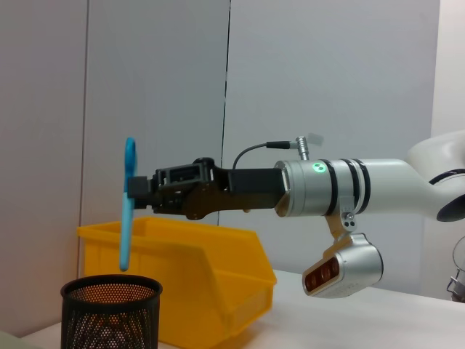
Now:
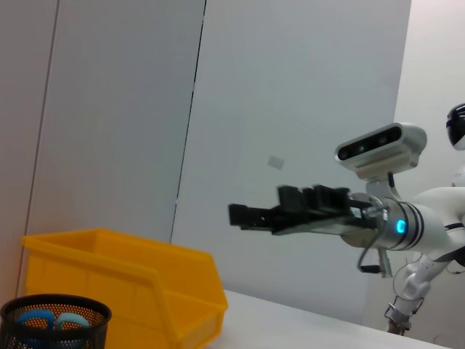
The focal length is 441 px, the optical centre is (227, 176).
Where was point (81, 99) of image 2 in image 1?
[119, 94]
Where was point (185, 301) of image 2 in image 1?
[235, 279]
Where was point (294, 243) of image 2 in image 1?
hidden
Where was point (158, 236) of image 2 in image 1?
[205, 222]
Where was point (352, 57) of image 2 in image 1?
[386, 23]
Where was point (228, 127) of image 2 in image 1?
[264, 109]
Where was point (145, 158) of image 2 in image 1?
[185, 147]
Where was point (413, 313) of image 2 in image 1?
out of view
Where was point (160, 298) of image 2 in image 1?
[209, 274]
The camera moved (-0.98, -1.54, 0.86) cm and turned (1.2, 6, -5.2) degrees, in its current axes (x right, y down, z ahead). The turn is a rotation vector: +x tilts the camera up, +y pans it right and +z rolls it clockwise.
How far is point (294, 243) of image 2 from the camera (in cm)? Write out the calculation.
Match in image 1: hidden, so can't triangulate
Depth by eye ≈ 86.7 cm
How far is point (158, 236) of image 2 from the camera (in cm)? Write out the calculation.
Match in image 1: (205, 222)
Lens distortion: small
With the camera's turn undone = (205, 222) rotated by (-1.2, -6, 5.2) degrees = (154, 228)
Shift in y = 228 - 236 = -8 px, too small to triangulate
Depth by eye ≈ 89.4 cm
